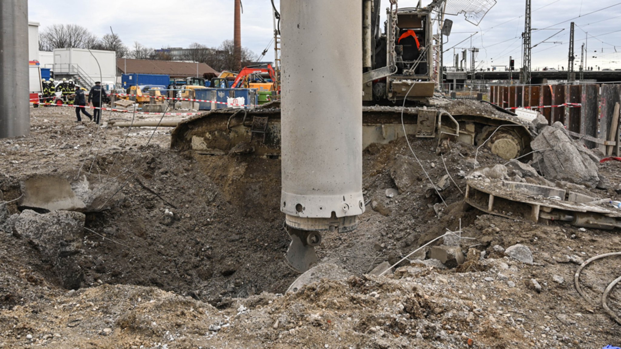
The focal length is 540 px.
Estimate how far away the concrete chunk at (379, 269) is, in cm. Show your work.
Opposite edges: (369, 274), (392, 269)
Physical span: about 25.6 cm
Span in pixels = sqrt((392 - 369)^2 + (274 - 269)^2) = 24 px
Distance = focal length * physical span / span in pixels = 540 * 25.6 / 24 = 576.0 cm
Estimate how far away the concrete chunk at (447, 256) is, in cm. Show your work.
Opposite edges: (430, 256), (464, 258)
Physical span: about 32.8 cm
Span in pixels = sqrt((464 - 430)^2 + (258 - 256)^2) = 34 px
Distance = focal length * physical span / span in pixels = 540 * 32.8 / 34 = 520.9 cm
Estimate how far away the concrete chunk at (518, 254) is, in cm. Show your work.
Opposite edges: (504, 251), (533, 264)
Physical span: about 27.5 cm
Span in pixels = sqrt((533 - 504)^2 + (264 - 251)^2) = 32 px
Distance = focal length * physical span / span in pixels = 540 * 27.5 / 32 = 464.1 cm
